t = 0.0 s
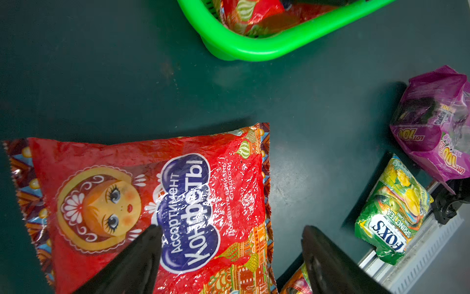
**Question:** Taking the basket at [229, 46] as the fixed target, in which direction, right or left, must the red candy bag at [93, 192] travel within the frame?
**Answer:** Right

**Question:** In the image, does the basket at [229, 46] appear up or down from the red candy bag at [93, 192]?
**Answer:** Up

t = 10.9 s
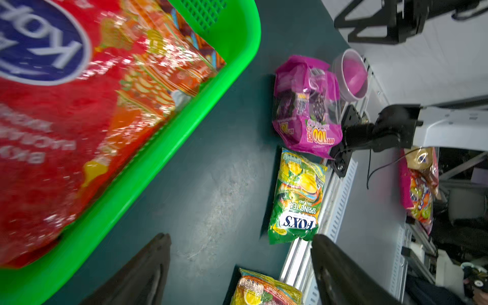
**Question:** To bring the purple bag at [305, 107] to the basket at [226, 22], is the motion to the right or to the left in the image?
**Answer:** Left

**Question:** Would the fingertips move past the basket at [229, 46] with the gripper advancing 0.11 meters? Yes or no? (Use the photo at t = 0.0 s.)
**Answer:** Yes

